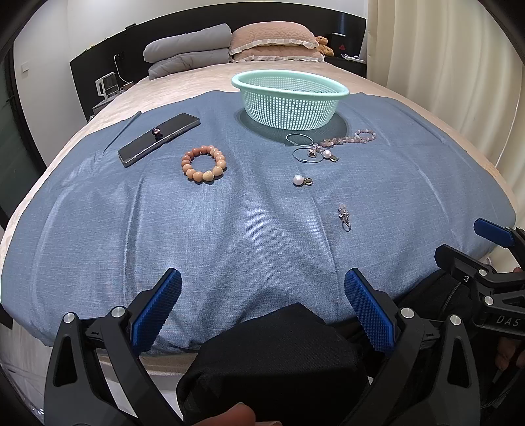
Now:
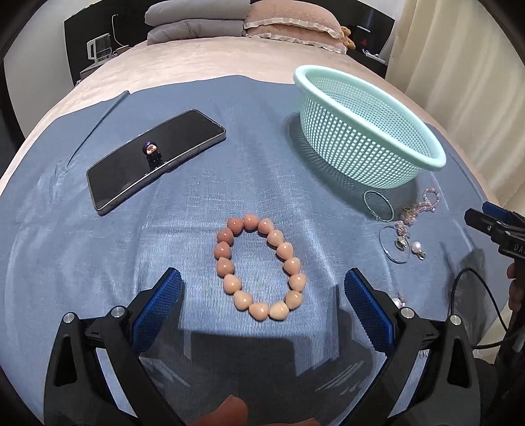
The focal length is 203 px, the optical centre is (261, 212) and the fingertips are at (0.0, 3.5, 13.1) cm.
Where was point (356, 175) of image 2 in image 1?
[284, 125]
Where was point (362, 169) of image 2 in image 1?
[286, 120]
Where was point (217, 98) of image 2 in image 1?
[198, 105]
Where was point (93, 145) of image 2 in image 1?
[120, 142]
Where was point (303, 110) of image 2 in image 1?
[242, 99]
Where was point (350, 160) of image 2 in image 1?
[276, 116]
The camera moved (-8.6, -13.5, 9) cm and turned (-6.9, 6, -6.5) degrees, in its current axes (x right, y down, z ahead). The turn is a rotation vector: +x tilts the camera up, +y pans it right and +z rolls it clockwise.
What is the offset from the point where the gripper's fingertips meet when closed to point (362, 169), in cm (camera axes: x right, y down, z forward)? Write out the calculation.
Same point in image 1: (286, 120)
Lens distortion: too large to triangulate
Depth: about 17.3 cm
Right of the camera: about 9.7 cm
Down from the camera: about -4.2 cm
From the fingertips = (right, down, depth) - fingertips = (9.7, -4.2, 17.3) - (0.0, 3.5, 13.1) = (9.7, -7.7, 4.2) cm
Between the fingers? no
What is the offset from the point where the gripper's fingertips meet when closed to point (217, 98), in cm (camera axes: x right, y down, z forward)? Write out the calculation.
Same point in image 1: (198, 105)
Lens distortion: too large to triangulate
Depth: about 26.3 cm
Right of the camera: about -6.6 cm
Down from the camera: about -17.2 cm
From the fingertips = (right, down, depth) - fingertips = (-6.6, -17.2, 26.3) - (0.0, 3.5, 13.1) = (-6.6, -20.7, 13.2) cm
Between the fingers? no
